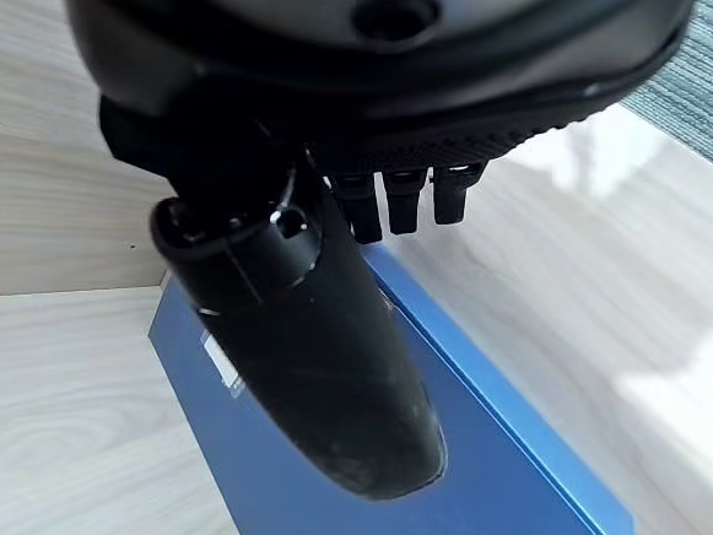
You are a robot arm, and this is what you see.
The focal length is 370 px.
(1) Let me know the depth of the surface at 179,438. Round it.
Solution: The surface at 179,438 sits about 32 cm away.
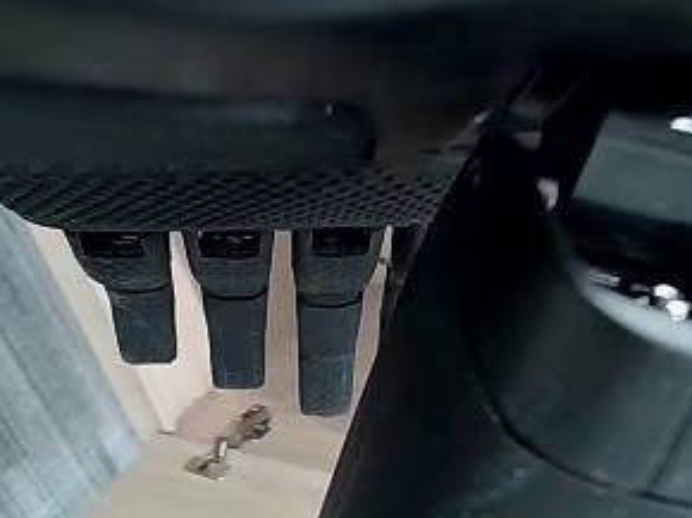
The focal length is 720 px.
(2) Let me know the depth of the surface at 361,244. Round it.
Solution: The surface at 361,244 sits about 13 cm away.
